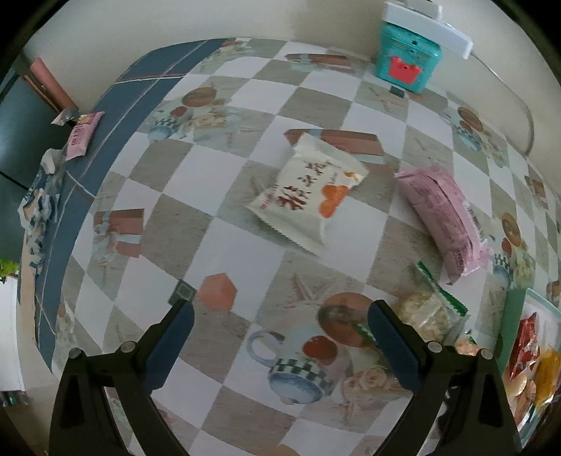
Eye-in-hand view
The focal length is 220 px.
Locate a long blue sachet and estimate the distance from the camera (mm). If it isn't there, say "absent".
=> absent
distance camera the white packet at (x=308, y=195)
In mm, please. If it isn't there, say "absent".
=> 151
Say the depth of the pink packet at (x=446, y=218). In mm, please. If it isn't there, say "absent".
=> 126
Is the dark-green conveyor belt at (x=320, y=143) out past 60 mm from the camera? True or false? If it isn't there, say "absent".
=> absent
